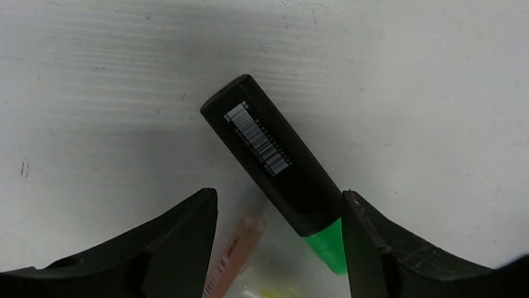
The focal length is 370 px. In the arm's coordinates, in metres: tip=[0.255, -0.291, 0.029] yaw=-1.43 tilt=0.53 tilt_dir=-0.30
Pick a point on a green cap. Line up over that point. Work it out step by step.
Green cap: at (325, 242)
Where the gripper would land: (275, 193)
Gap right in the picture ≈ 0.022 m
Gap up in the picture ≈ -0.027 m
Picture right, in the arm's axes = (cos(yaw), sin(yaw)) = (cos(-1.43), sin(-1.43)) = (0.140, -0.990)
Picture up, in the arm's axes = (-sin(yaw), cos(yaw)) = (0.990, 0.140)
Move = gap right × picture right + gap up × picture up = 0.022 × (0.140, -0.990) + (-0.027) × (0.990, 0.140) = (-0.024, -0.026) m
New position = tip + move = (0.255, -0.291) + (-0.024, -0.026) = (0.231, -0.317) m
Distance to move = √((-0.024)² + (-0.026)²) = 0.035 m
Lined up before moving (within 0.02 m)? 0.035 ≥ 0.02, so no
